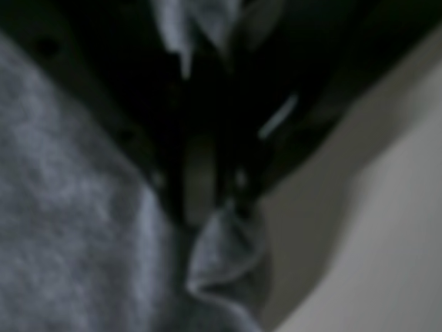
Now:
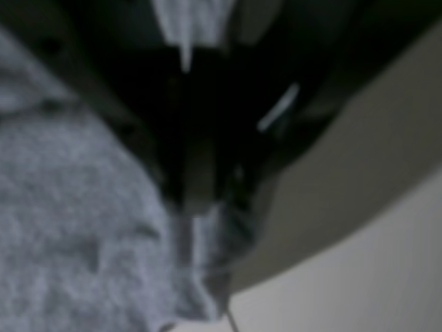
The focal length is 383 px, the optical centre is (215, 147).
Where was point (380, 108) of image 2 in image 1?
[435, 67]
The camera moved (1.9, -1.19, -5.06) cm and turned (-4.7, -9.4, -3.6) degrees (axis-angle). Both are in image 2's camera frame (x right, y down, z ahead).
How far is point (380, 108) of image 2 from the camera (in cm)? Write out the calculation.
In image 1: (435, 67)
Lens distortion: too large to triangulate
Depth ≈ 15.2 cm
